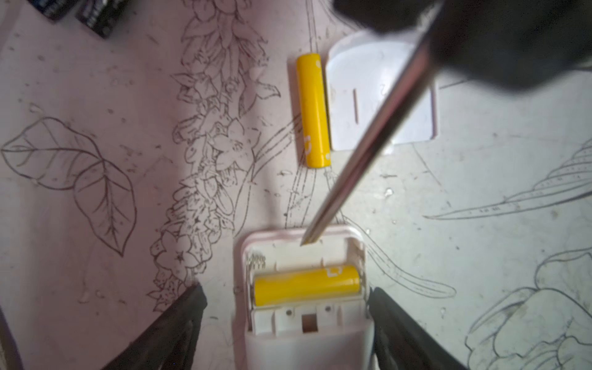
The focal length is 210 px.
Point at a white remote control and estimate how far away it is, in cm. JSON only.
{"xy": [303, 339], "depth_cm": 8.3}
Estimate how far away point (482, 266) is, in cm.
10.1
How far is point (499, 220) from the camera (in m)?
0.099
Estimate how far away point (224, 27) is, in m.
0.090
